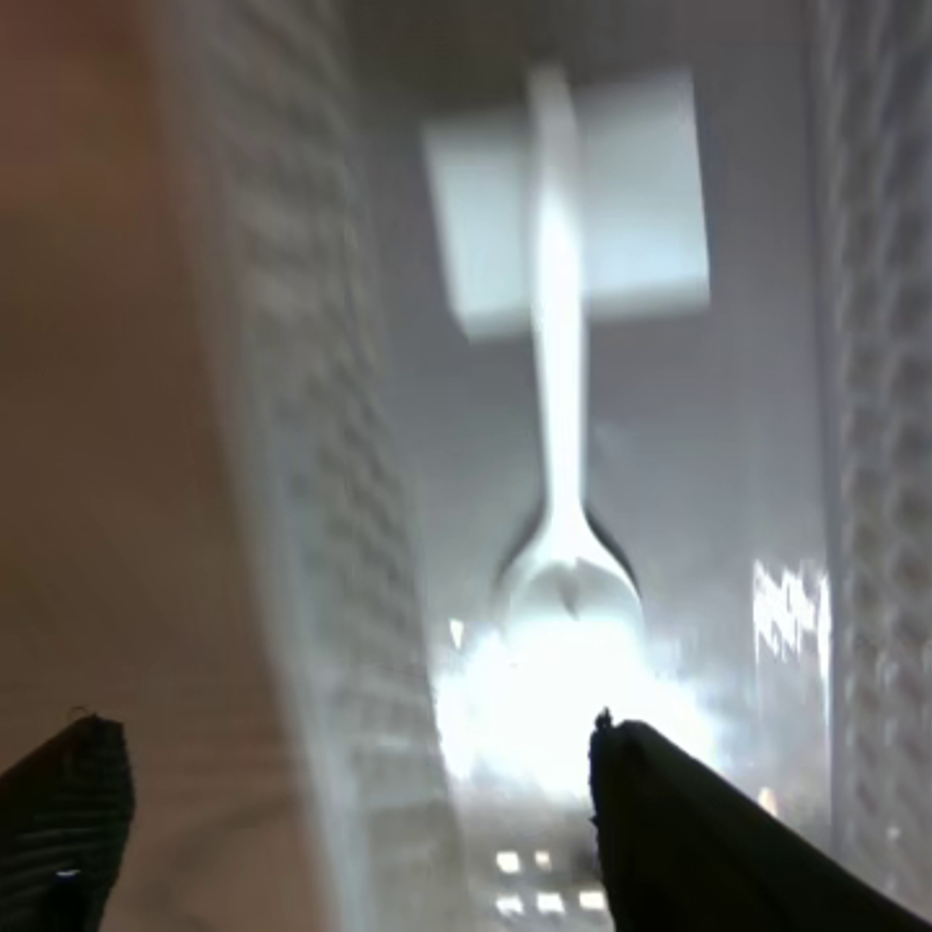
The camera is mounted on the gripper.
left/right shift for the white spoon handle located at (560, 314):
right by 5.1 centimetres
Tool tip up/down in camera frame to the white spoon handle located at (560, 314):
up
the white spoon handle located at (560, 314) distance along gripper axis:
13.1 centimetres
